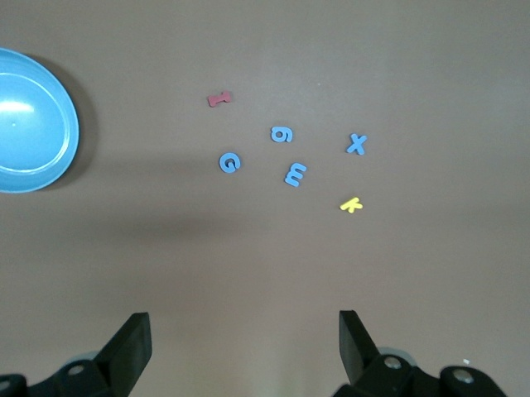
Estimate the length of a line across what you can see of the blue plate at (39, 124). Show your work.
Physical size ≈ 17.5 cm
Edges: (39, 64), (39, 188)
Apparent size = 188 − 64 = 124 px
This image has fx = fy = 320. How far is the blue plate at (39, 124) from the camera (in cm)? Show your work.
Depth = focal length × physical size ÷ apparent size = 320 × 17.5 ÷ 124 = 45.2 cm
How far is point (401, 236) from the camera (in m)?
0.57
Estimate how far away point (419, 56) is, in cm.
50.2
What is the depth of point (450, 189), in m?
0.56
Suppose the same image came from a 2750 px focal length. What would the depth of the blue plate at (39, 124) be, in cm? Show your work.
Depth = focal length × physical size ÷ apparent size = 2750 × 17.5 ÷ 124 = 388.1 cm
